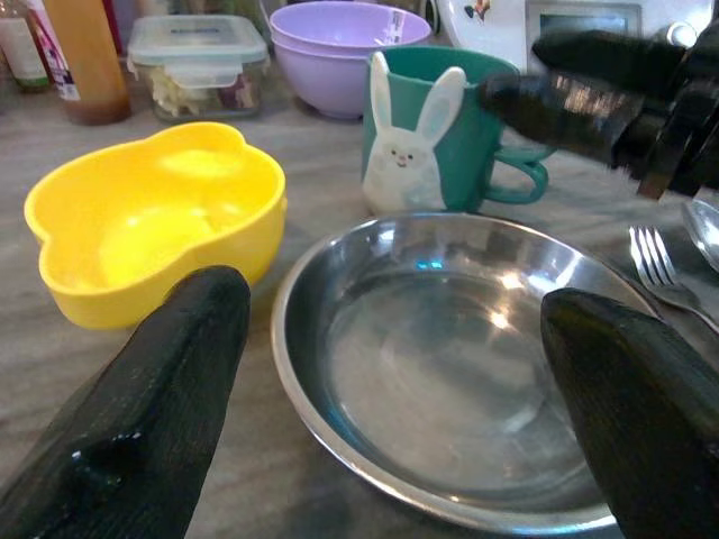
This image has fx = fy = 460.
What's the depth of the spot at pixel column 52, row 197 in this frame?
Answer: It's 0.197 m away.
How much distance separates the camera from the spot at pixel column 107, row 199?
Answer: The depth is 0.226 m.
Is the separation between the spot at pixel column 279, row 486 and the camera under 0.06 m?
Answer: no
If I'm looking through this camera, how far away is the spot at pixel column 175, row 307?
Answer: The spot at pixel column 175, row 307 sits about 0.076 m away.
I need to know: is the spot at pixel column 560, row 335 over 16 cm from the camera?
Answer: no
